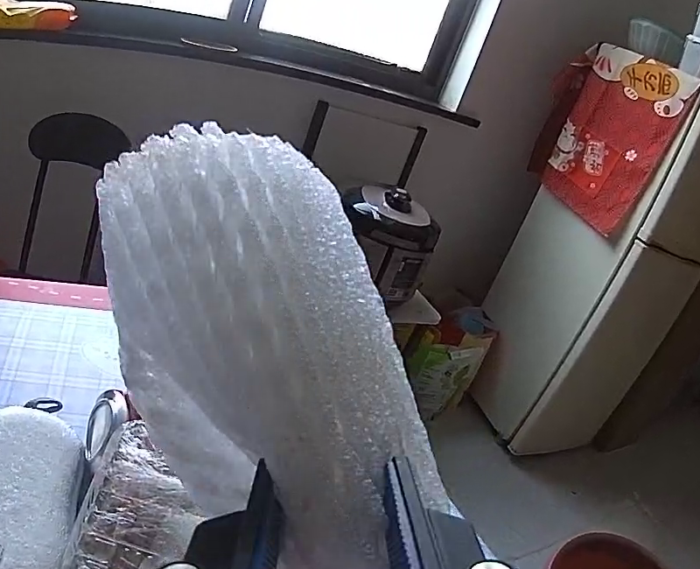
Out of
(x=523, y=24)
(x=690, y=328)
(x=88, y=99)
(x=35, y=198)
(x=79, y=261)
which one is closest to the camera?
(x=35, y=198)

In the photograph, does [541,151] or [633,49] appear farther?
[541,151]

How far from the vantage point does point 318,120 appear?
1442 mm

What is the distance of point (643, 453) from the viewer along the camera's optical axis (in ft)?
6.74

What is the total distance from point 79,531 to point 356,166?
56.19 inches

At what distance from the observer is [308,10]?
4.639 ft

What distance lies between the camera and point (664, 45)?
132.6 centimetres

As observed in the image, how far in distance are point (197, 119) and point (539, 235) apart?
1.12 meters

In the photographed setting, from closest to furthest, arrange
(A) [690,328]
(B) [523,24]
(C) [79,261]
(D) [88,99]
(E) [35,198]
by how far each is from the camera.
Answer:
(E) [35,198] < (D) [88,99] < (C) [79,261] < (B) [523,24] < (A) [690,328]

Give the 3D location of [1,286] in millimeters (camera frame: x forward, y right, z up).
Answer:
(536, -405, 8)

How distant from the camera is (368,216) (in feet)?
4.22

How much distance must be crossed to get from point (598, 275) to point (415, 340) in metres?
0.58

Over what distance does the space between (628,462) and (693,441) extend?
0.74 m

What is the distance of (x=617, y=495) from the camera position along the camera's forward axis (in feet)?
5.74

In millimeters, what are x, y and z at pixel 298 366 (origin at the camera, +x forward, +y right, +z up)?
(103, -10, -16)

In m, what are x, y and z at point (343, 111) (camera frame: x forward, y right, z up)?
(1.466, -0.016, 0.487)

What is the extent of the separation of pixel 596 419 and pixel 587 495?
289 millimetres

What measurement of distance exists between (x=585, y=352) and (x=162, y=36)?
1492mm

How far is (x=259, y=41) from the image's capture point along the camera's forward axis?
1.37m

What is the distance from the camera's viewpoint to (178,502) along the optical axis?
28.0cm

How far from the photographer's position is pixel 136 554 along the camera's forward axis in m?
0.25

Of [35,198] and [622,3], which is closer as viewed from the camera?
[35,198]
